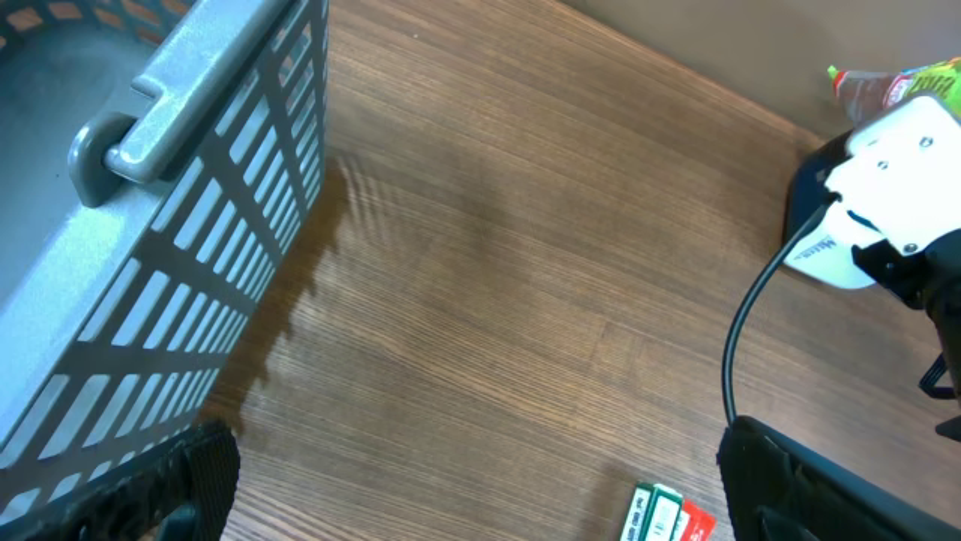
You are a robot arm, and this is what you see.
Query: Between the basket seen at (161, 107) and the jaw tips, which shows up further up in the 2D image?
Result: The basket seen at (161, 107).
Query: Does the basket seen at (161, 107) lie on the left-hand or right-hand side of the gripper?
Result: Left.
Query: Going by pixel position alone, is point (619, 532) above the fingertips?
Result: No.
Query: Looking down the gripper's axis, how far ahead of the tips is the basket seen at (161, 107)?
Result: About 1.6 in.
